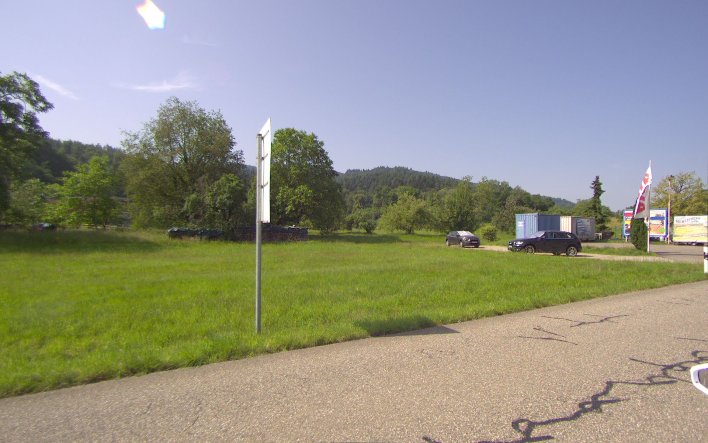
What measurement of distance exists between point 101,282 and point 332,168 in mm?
35535

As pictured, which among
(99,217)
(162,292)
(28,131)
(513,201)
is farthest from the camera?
(513,201)

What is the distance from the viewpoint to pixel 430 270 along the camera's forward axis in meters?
13.6

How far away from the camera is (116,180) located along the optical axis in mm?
37757

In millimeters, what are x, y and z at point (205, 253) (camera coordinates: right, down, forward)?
(-9176, 1688, 22068)

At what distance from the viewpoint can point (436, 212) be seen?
56.5m

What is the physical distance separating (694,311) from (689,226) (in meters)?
39.7

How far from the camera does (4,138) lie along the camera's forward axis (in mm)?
28780

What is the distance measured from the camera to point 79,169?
121ft

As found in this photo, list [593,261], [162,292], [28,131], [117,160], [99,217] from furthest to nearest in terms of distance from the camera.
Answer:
[117,160] > [99,217] > [28,131] > [593,261] > [162,292]

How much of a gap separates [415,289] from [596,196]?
5012cm

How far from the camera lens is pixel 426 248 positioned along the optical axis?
84.5ft

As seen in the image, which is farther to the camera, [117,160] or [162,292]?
[117,160]

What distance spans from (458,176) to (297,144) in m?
30.2

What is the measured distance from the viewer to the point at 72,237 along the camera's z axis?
27.8 meters

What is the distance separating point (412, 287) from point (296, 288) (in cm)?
318

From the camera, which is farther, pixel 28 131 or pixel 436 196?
pixel 436 196

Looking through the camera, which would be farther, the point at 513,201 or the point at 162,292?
the point at 513,201

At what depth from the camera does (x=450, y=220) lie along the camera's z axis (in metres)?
56.2

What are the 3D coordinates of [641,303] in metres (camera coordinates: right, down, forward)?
(5.98, 1.59, 7.62)

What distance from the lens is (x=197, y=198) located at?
33069 millimetres

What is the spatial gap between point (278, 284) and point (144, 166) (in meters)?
36.6

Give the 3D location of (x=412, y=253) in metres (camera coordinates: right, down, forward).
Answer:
(3.29, 1.66, 21.60)
